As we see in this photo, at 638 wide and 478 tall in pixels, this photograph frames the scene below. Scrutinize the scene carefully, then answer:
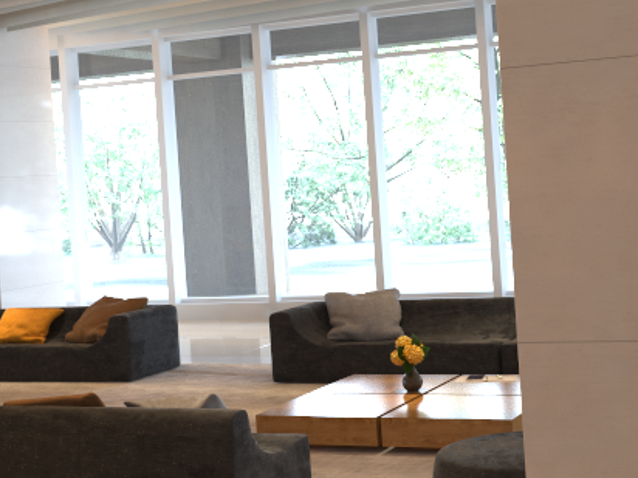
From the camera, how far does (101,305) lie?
1242cm

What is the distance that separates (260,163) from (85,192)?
8.68 ft

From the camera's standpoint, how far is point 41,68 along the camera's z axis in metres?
15.8

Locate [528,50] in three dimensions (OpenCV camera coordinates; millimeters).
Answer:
(472, -426, 3097)

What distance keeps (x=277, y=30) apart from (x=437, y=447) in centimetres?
924

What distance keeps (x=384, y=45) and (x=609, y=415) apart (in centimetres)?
1299

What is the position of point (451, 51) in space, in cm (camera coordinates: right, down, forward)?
(149, -212, 1550)

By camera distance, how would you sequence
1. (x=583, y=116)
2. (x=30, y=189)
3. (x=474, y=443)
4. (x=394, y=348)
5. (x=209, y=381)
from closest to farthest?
(x=583, y=116) < (x=474, y=443) < (x=394, y=348) < (x=209, y=381) < (x=30, y=189)

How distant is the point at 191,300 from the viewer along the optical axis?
17.0 metres

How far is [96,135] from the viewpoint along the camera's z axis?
17.4 metres

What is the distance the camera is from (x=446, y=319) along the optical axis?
36.7ft

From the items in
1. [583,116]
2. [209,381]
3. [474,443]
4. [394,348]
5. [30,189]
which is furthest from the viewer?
[30,189]

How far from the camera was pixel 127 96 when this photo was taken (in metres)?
17.2

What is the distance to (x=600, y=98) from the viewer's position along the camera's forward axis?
3.04 metres

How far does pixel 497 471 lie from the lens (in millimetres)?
5914

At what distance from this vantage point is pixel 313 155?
1627 cm

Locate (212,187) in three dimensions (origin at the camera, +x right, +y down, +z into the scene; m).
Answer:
(-1.31, -0.63, 16.83)

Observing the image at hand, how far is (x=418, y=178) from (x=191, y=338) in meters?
3.20

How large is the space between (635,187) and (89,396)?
4329mm

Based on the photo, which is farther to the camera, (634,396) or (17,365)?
(17,365)

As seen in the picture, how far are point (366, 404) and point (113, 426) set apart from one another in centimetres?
231

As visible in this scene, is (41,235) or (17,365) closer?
(17,365)
